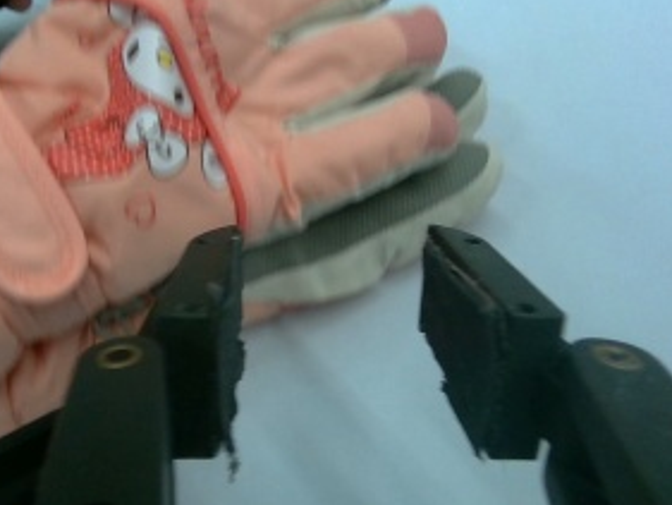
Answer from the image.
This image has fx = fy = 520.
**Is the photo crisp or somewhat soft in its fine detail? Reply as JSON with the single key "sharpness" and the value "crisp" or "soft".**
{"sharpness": "soft"}

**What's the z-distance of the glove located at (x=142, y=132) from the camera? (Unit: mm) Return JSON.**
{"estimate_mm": 128}

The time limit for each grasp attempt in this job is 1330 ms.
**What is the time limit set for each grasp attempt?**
1330 ms

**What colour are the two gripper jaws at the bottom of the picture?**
Black

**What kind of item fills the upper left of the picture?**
It is a pair of padded gloves with a cartoon character on them.

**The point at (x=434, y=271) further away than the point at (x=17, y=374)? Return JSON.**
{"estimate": false}

